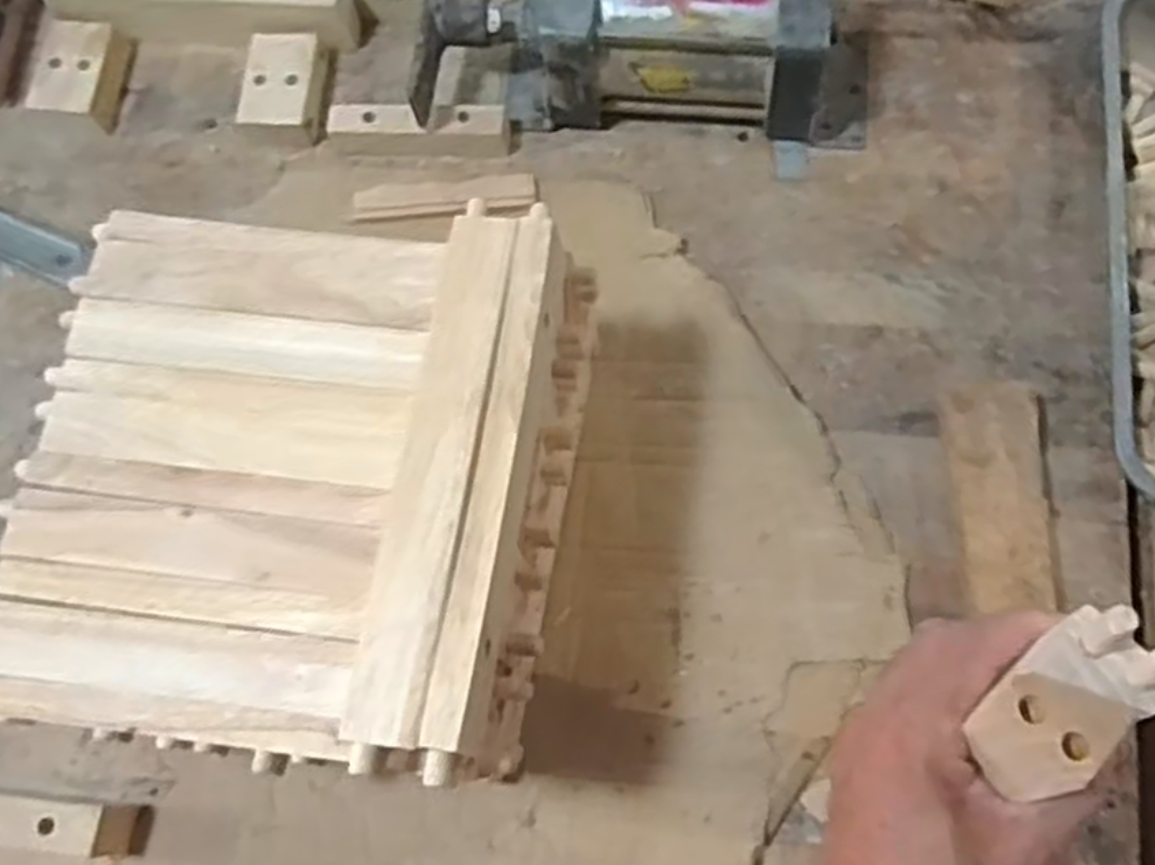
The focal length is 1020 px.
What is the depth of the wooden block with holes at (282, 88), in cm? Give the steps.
Endpoints: (282, 33), (282, 142)
Physical span ≈ 7.8 cm
Span in the image = 142 − 33 = 109 px
Distance = focal length × physical span ÷ span in the image = 1020 × 7.8 ÷ 109 = 73.0 cm
